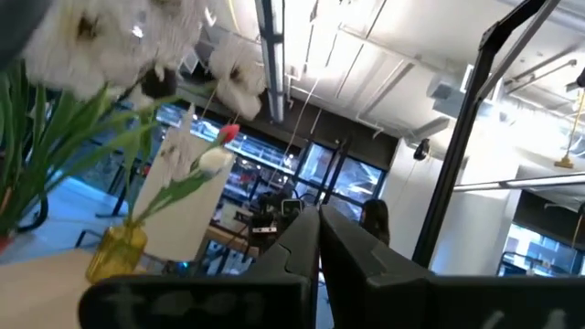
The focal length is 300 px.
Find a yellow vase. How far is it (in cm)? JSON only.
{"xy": [116, 257], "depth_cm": 42.1}
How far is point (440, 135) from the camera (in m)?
4.610
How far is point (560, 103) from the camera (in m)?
3.062
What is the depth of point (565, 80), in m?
2.795
